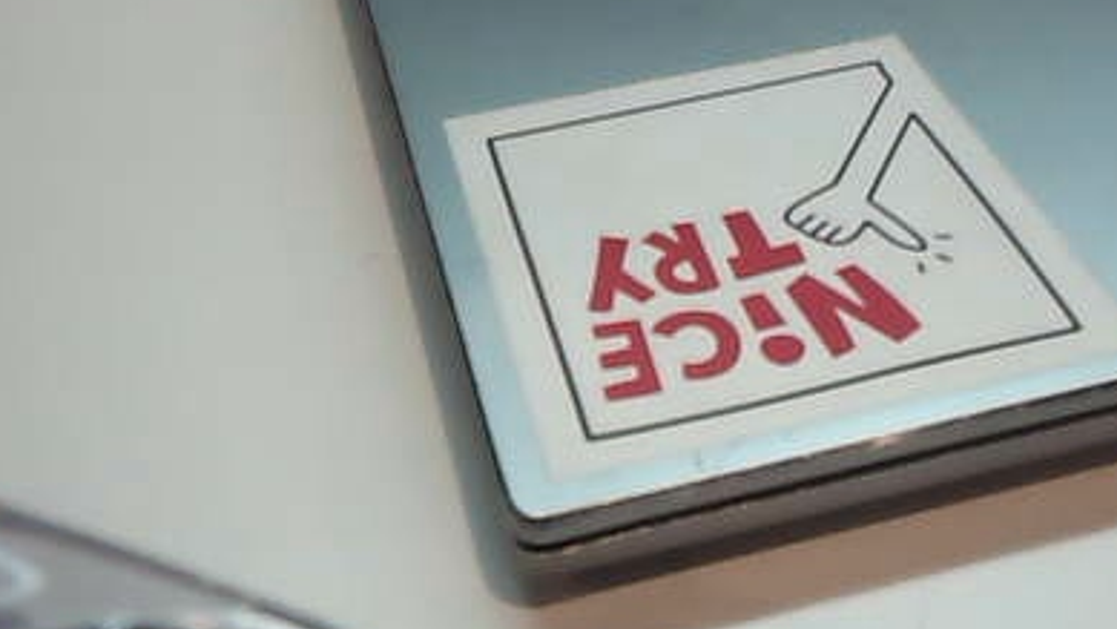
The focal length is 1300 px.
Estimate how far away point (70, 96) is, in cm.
29.3
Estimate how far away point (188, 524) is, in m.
0.20
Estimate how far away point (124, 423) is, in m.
0.22
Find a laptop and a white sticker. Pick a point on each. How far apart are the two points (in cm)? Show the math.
Laptop: at (903, 133), depth ≈ 23.1 cm
White sticker: at (730, 254), depth ≈ 21.0 cm
Difference in the image plane ≈ 4.0 cm
Depth difference = 23.1 - 21.0 = 2.1 cm
Straight-line distance = sqrt(difference in the image plane^2 + depth difference^2) = sqrt(4.0^2 + 2.1^2) = 4.5 cm
